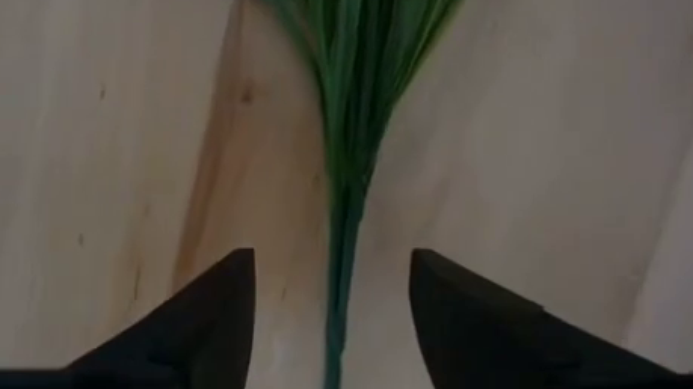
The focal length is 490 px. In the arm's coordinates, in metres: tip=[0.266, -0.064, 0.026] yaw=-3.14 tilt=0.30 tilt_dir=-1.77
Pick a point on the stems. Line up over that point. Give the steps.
Stems: pixel (337, 261)
Where the gripper would land: (321, 250)
Error right in the image ~ 0.005 m
Error up in the image ~ -0.004 m
Image right, in the arm's axes = (cos(yaw), sin(yaw)) = (cos(-3.14), sin(-3.14)) = (-1.000, -0.002)
Image up, in the arm's axes = (-sin(yaw), cos(yaw)) = (0.002, -1.000)
Move = error right * image right + error up * image up = 0.005 * (-1.000, -0.002) + (-0.004) * (0.002, -1.000) = (-0.005, 0.004) m
Goal = tip + move = (0.266, -0.064) + (-0.005, 0.004) = (0.261, -0.060) m
Distance to move = sqrt((-0.005)**2 + 0.004**2) = 0.006 m
Lined up before moving (within 0.02 m)? 0.006 < 0.02, so yes
